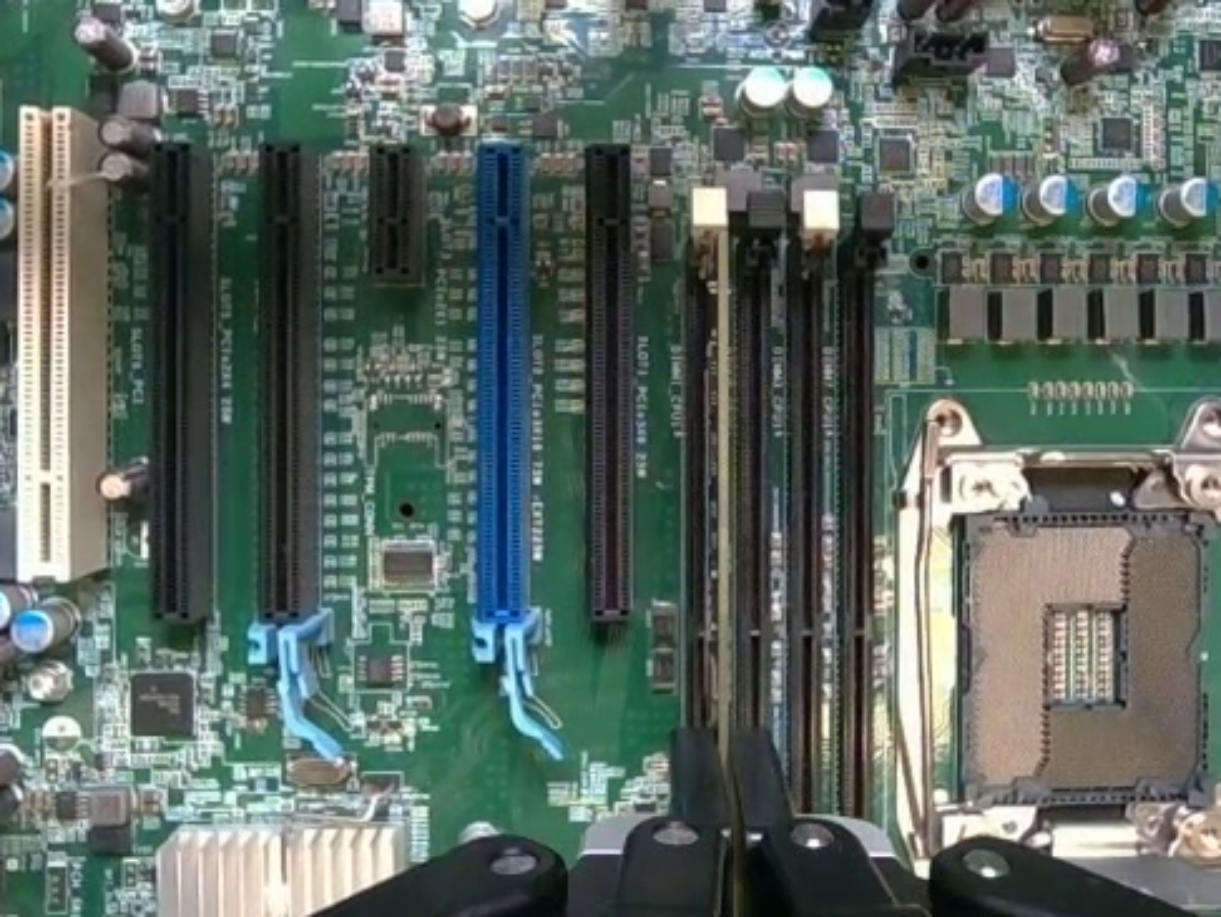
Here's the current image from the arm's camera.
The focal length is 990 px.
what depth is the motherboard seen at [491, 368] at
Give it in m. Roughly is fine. 0.19 metres
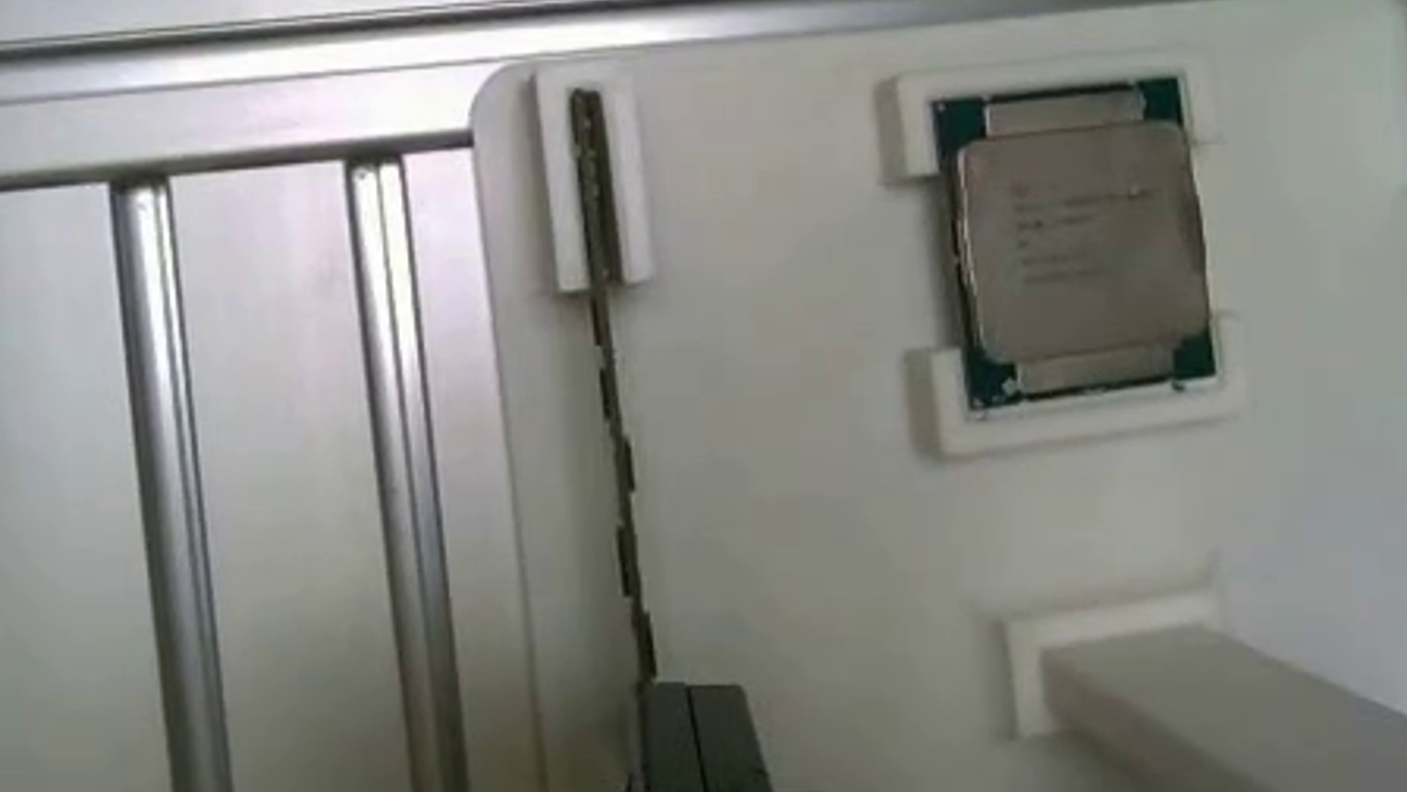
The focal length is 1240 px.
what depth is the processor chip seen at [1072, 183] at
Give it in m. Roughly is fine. 0.21 metres
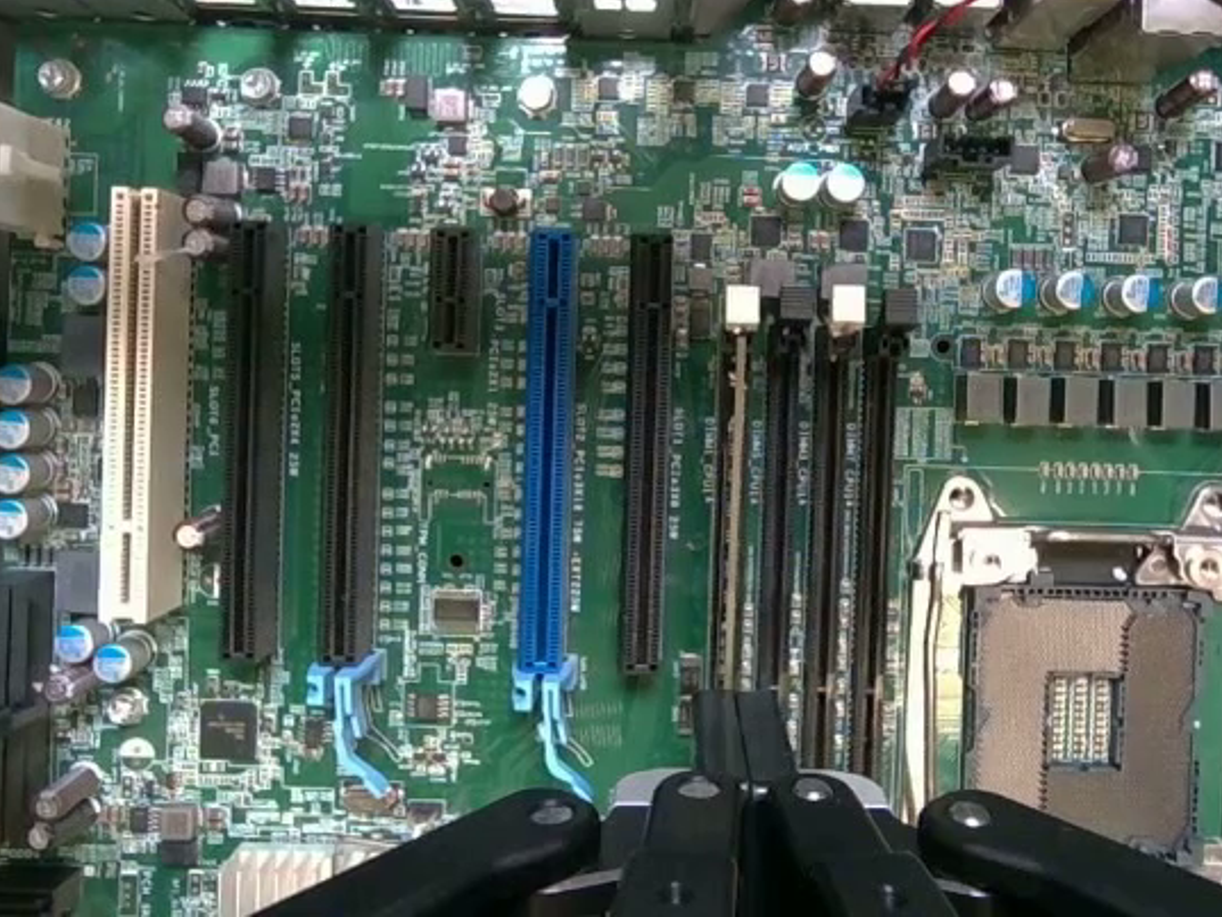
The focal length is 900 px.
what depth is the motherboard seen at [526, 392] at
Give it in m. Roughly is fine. 0.18 metres
